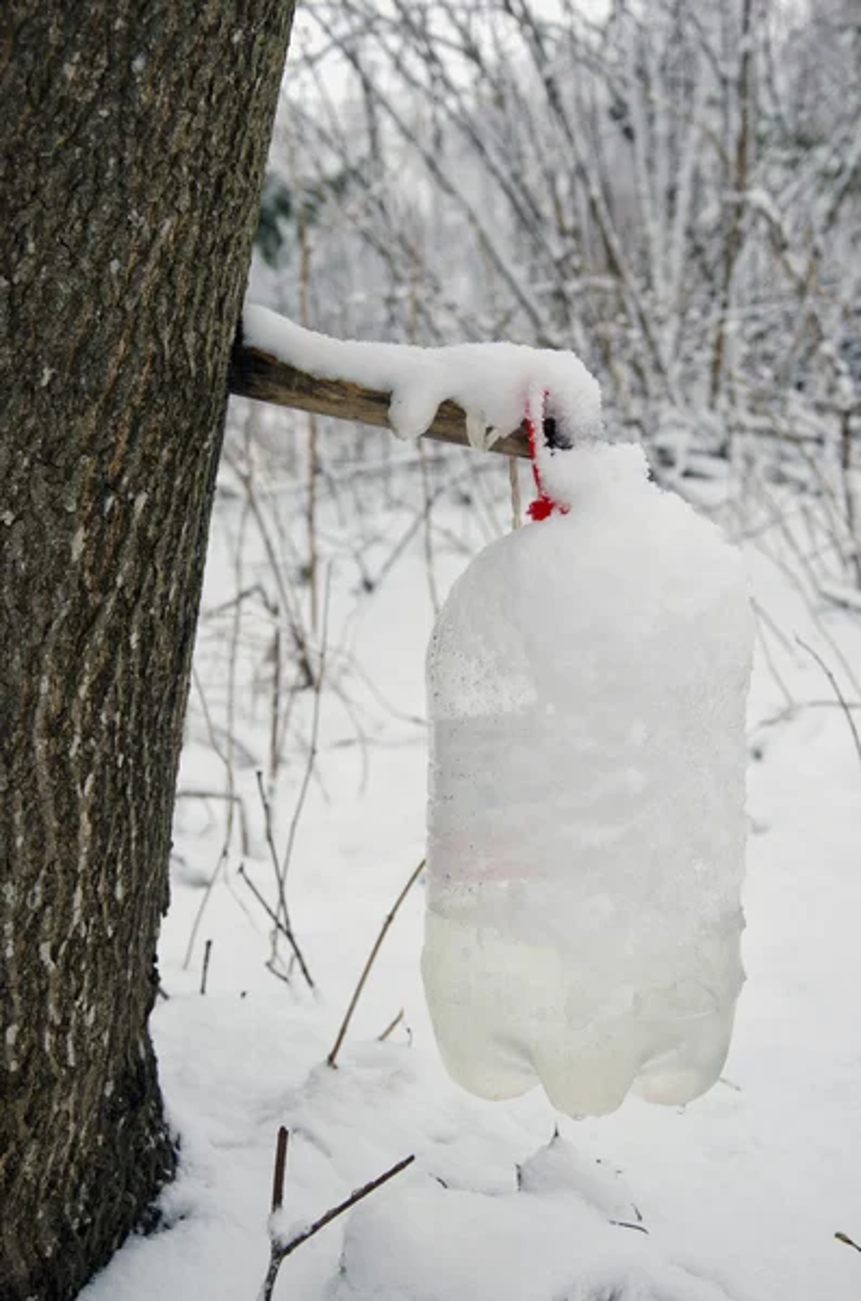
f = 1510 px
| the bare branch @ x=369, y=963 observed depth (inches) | 35.2 |
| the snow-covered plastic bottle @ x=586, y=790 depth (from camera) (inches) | 28.4 |
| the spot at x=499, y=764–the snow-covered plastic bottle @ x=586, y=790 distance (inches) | 1.8 |
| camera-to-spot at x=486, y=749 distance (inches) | 29.5 |
